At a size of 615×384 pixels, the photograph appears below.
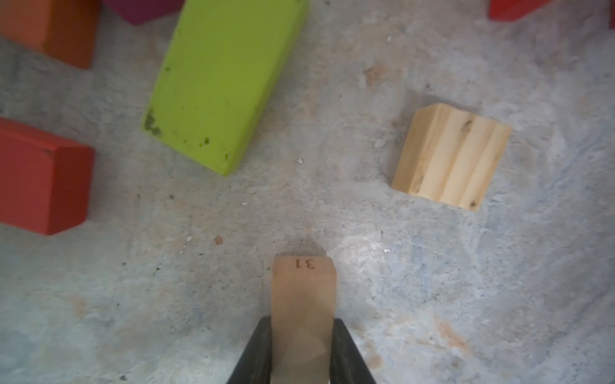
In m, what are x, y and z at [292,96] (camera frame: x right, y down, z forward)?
(-0.001, -0.039, 0.082)

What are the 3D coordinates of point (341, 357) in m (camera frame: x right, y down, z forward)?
(0.015, 0.046, 0.068)

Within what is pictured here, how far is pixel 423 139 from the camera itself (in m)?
0.075

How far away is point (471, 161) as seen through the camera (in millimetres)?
76

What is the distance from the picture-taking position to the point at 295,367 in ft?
0.278

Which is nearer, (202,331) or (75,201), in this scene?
(75,201)

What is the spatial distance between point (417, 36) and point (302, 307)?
0.342ft

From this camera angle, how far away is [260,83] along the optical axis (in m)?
0.067

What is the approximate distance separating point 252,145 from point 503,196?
0.112 meters

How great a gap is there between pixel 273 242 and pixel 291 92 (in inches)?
2.24

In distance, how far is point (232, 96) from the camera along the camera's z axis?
6.7 cm

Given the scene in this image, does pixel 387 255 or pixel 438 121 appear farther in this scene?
pixel 387 255

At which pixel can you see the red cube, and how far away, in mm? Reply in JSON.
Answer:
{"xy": [43, 176], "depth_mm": 68}

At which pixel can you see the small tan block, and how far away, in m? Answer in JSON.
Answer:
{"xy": [451, 156], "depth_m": 0.075}

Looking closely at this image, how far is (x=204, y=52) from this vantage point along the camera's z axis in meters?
0.064

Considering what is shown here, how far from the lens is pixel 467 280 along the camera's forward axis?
0.338 feet

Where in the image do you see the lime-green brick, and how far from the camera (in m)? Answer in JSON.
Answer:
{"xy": [219, 83], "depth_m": 0.066}

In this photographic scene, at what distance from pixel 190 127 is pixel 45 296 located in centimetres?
9.9

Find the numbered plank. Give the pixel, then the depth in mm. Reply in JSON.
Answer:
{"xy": [303, 289], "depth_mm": 81}

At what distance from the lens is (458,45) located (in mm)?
81
